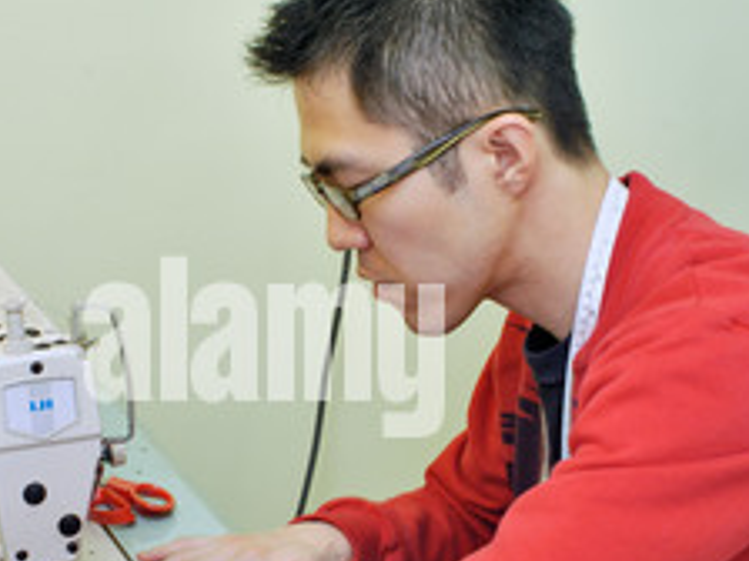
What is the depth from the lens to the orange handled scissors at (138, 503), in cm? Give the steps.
Opposite edges: (90, 503), (176, 503)
Actual span parallel to the image plane ≈ 10.5 cm
Apparent span = 176 − 90 = 86 px
Focal length ≈ 1710 px
Distance = focal length × actual span / apparent span = 1710 × 10.5 / 86 = 208.8 cm
